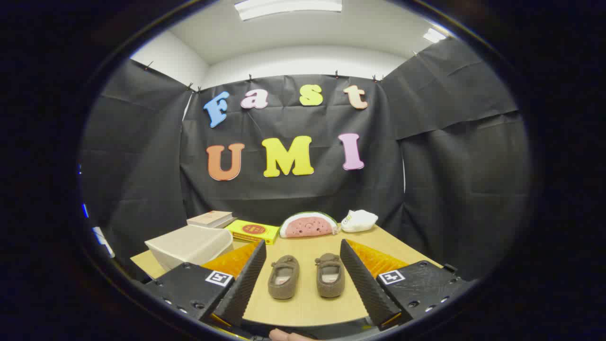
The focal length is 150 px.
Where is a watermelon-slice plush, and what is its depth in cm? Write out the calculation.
Location: (307, 225)
Edge pixels: (280, 226), (336, 222)
Size in pixels = √((336 - 280)² + (226 - 222)²) = 56 px
Physical size ≈ 29.0 cm
Distance = focal length · physical size / size in pixels = 150 · 29.0 / 56 = 77.7 cm
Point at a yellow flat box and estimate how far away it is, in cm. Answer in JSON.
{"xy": [252, 230], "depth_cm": 69.7}
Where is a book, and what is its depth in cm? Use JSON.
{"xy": [210, 219], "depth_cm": 68.4}
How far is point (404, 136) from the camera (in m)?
0.97
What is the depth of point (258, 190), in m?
1.05
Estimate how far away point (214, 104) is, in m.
1.12
